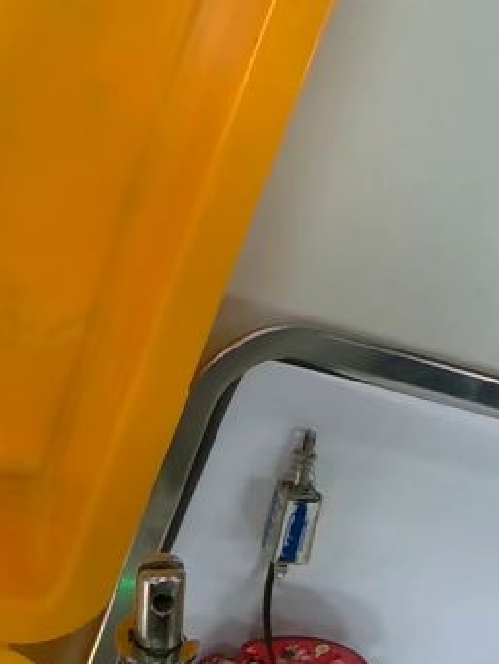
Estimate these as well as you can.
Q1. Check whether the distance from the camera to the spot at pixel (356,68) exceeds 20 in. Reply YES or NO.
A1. NO.

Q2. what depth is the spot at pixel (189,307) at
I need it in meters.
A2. 0.203 m.

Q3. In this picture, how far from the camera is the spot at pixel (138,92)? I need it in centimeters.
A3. 24.4 cm.

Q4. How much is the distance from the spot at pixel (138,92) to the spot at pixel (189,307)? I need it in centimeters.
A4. 8.4 cm.

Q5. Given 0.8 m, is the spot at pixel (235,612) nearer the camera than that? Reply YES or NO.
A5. YES.

